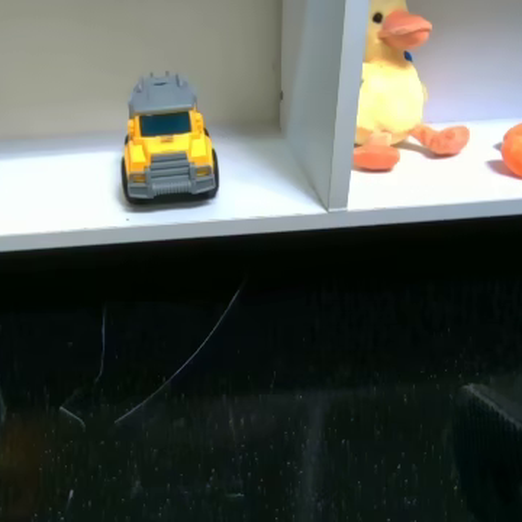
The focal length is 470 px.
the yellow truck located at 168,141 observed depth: 0.307m.
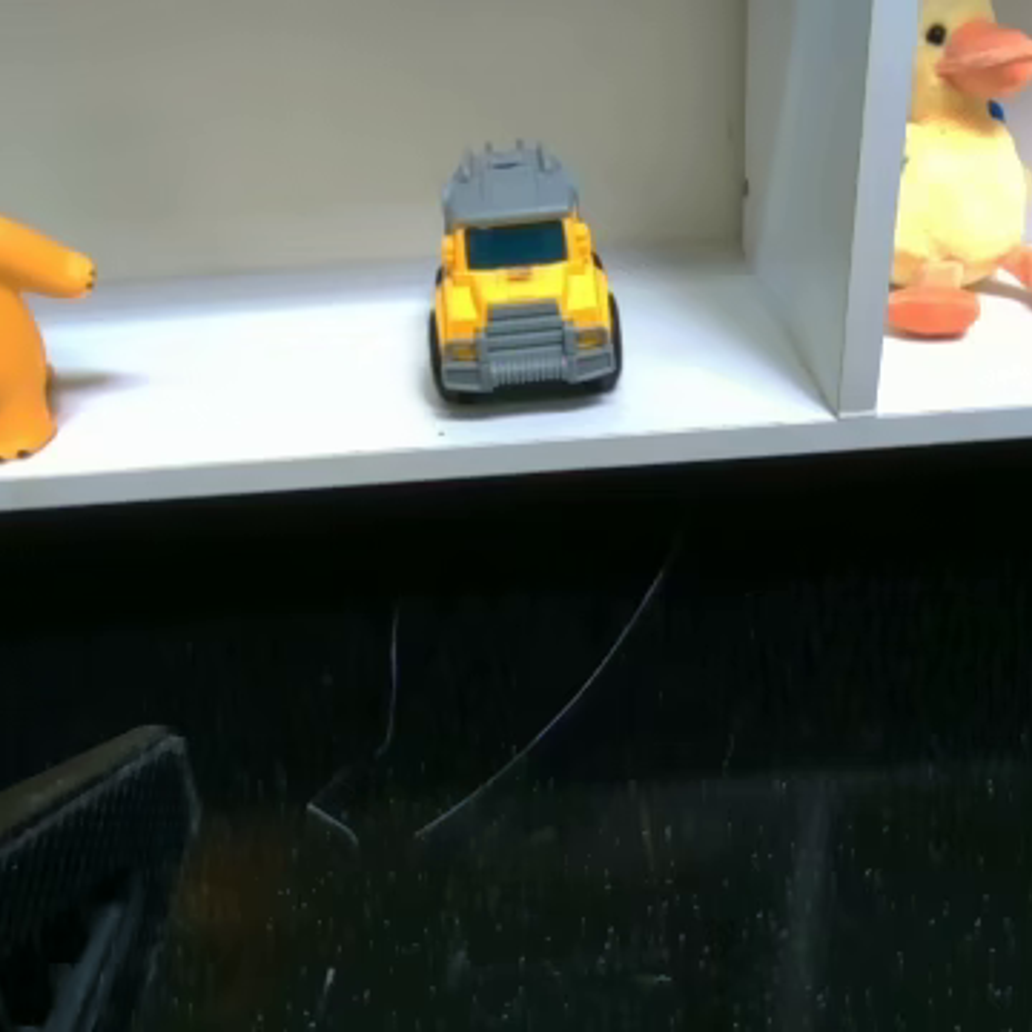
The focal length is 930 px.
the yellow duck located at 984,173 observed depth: 0.338m.
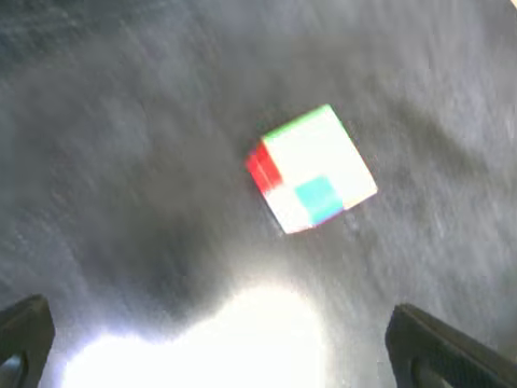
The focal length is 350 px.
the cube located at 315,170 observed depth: 0.212m.
